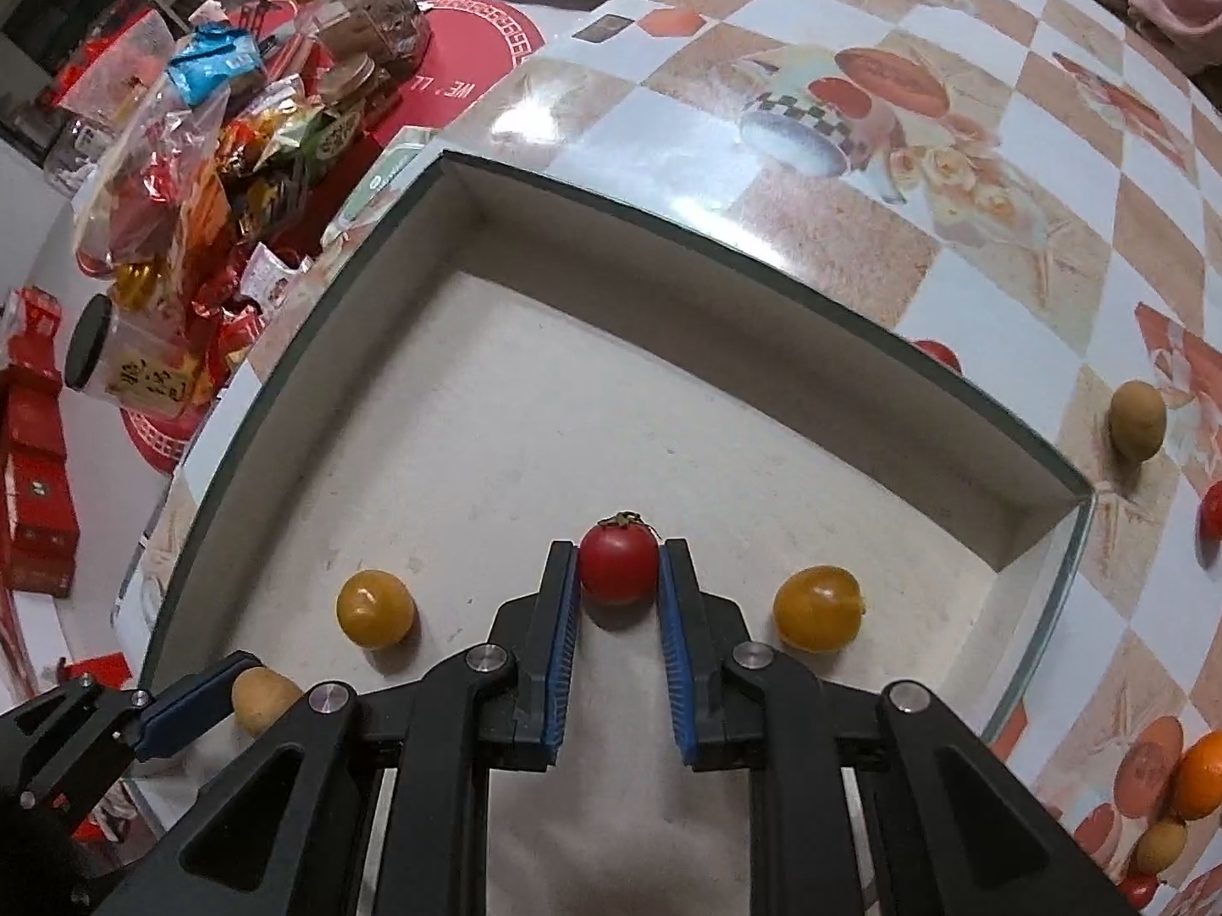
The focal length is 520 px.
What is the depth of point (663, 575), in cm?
10.7
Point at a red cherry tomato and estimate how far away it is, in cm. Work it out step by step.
Position in the image: (620, 554)
Opposite edges: (618, 514), (618, 604)
Span in pixels = 604 - 514 = 90 px
True span ≈ 2.1 cm
Depth = focal length × true span / span in pixels = 520 × 2.1 / 90 = 12.1 cm
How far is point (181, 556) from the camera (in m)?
0.12
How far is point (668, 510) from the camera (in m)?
0.13
